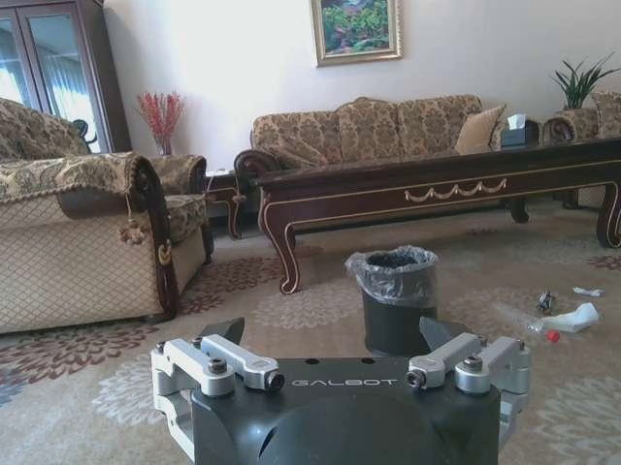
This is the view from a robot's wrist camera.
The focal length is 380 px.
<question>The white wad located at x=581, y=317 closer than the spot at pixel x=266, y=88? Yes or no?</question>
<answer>yes</answer>
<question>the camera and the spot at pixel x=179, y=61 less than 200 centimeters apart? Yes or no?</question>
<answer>no</answer>
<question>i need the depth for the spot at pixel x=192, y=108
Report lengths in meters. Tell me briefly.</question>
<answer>Along the camera's viewing axis, the spot at pixel x=192, y=108 is 3.491 meters out.</answer>
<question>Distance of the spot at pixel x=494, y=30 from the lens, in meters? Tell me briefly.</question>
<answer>Looking through the camera, the spot at pixel x=494, y=30 is about 3.530 meters away.</answer>
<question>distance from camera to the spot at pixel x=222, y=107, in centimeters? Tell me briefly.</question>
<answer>The spot at pixel x=222, y=107 is at a depth of 350.9 centimeters.</answer>
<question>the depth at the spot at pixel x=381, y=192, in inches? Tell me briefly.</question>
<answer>Measured from the camera, the spot at pixel x=381, y=192 is 63.6 inches away.</answer>
